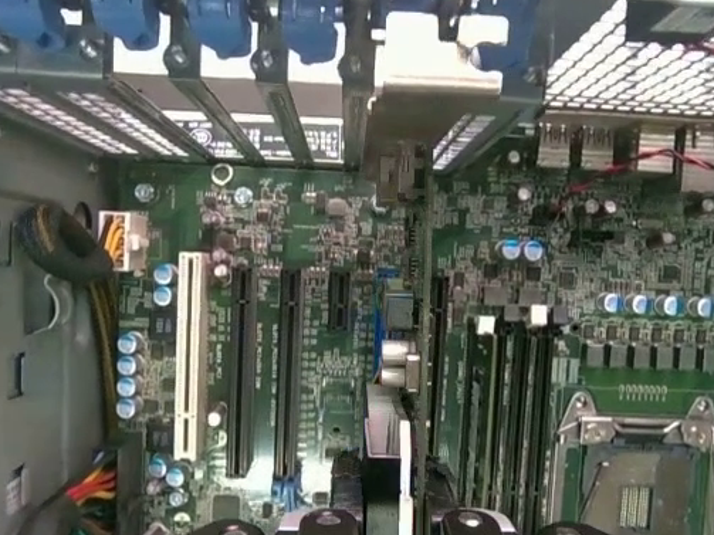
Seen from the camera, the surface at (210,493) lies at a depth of 238 millimeters.
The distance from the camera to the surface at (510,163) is 240 millimeters.
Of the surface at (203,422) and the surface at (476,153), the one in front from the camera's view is the surface at (476,153).
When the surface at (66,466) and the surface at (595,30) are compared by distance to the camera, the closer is the surface at (595,30).
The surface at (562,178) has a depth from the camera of 241 millimeters.
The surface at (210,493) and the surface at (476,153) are 179 millimeters apart.
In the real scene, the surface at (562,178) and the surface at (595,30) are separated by 106 millimeters, point to point.
